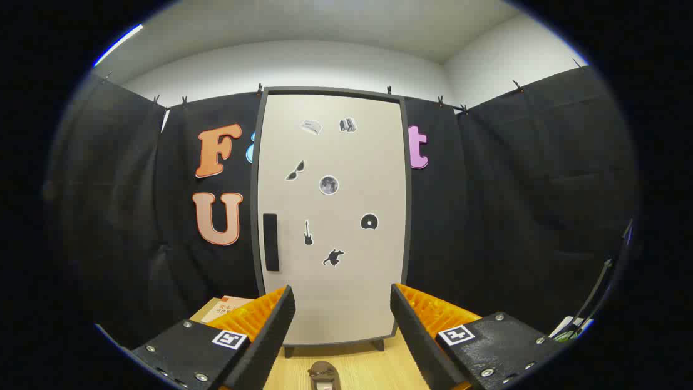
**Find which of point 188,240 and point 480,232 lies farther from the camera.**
Point 480,232.

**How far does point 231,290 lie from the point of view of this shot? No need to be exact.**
0.9 meters.

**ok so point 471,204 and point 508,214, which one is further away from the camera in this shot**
Point 471,204.

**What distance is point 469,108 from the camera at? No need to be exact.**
1.3 meters.

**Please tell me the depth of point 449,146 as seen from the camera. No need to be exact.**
1.4 meters.

